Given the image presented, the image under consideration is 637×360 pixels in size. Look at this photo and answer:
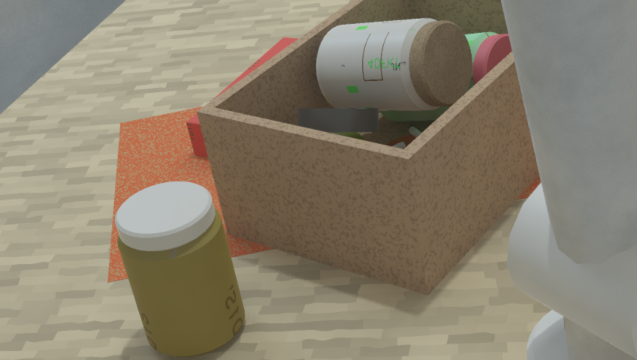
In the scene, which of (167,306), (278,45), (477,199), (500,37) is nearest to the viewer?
(167,306)

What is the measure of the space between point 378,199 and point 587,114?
0.881 feet

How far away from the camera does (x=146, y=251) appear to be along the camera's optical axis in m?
0.786

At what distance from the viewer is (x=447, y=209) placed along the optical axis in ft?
2.777

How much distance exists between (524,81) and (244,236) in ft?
1.338

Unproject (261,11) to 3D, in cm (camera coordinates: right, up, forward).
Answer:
(-6.8, 20.2, 136.4)

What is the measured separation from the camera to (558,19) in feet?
1.798

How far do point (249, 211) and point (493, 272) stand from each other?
0.205 m

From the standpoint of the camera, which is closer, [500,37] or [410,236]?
[410,236]

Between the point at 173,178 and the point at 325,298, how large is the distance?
0.841ft

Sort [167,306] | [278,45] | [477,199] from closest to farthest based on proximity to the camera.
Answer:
[167,306], [477,199], [278,45]

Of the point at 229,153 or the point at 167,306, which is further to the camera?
the point at 229,153

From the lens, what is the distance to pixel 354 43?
94.9 cm

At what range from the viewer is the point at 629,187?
0.610 metres

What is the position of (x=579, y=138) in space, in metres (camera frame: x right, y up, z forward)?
(0.135, 0.022, 0.590)

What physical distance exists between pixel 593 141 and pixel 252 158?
1.174 ft

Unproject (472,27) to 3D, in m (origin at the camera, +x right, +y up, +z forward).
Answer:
(0.145, 0.143, 1.065)

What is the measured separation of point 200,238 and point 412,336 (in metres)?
0.167

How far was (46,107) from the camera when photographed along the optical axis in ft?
4.057

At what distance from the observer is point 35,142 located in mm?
1169

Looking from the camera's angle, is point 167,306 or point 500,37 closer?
point 167,306

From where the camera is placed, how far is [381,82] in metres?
0.928

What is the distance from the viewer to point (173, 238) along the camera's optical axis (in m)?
0.777
